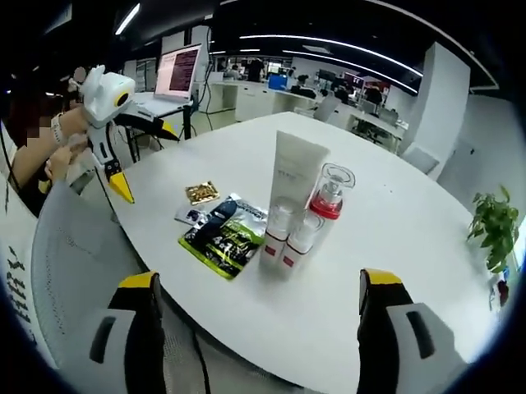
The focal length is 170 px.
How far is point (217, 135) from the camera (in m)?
0.63
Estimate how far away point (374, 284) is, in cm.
7.3
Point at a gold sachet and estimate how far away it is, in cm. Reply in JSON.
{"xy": [201, 193], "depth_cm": 36.9}
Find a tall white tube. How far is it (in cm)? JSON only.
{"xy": [292, 182], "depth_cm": 19.4}
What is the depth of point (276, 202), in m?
0.20
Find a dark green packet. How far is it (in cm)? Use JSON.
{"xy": [222, 238], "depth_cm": 28.4}
